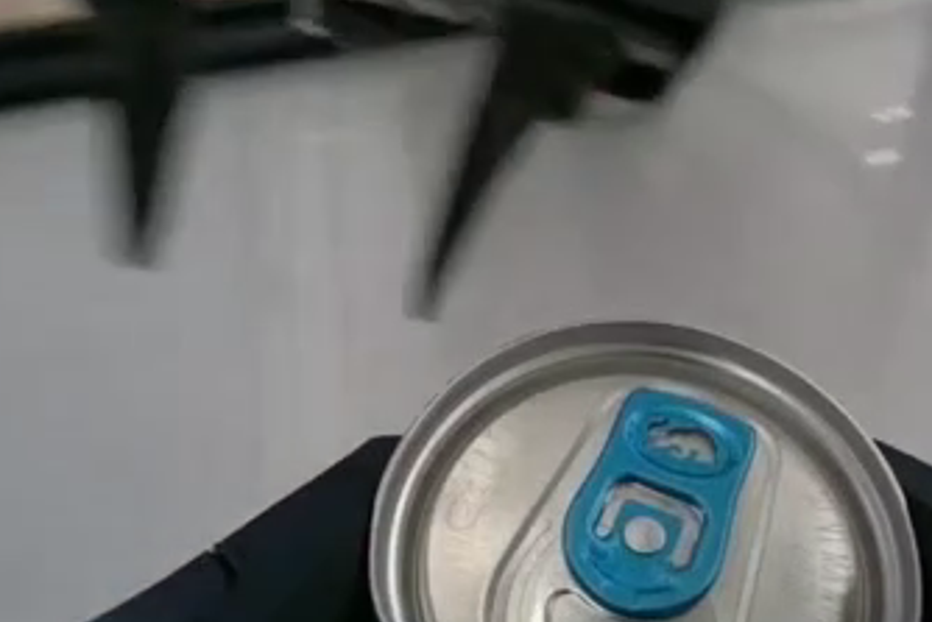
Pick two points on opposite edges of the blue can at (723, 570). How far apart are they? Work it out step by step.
Real size ≈ 5.0 cm
Opposite edges: (372, 570), (916, 570)
Size in the image = 916 - 372 = 544 px
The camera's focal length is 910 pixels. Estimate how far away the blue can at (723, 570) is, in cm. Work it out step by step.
Distance = focal length * real size / size in the image = 910 * 5.0 / 544 = 8.4 cm
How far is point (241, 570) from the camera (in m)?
0.072
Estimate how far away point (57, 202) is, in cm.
47.3
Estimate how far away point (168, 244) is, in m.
0.446
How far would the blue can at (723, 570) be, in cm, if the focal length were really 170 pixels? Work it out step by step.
Distance = focal length * real size / size in the image = 170 * 5.0 / 544 = 1.6 cm
